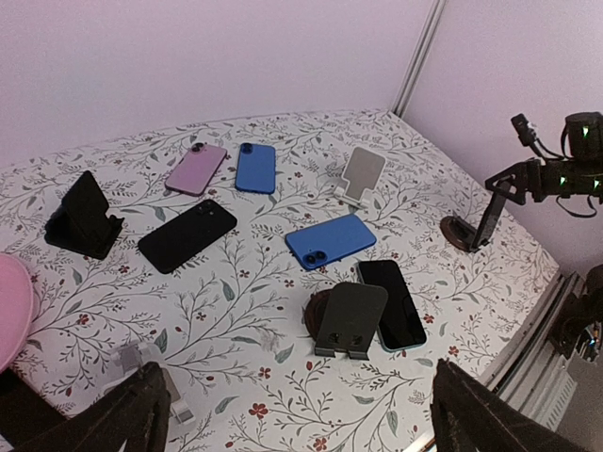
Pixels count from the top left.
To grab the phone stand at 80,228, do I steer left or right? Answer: Left for the phone stand at 80,228.
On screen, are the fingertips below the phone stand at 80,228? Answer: Yes.
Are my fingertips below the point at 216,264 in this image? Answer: Yes.
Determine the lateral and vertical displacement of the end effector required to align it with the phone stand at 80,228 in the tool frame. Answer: It's 0.278 meters to the left and 0.069 meters down in the gripper's frame.
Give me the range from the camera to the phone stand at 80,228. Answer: I'd say 0.344 meters.
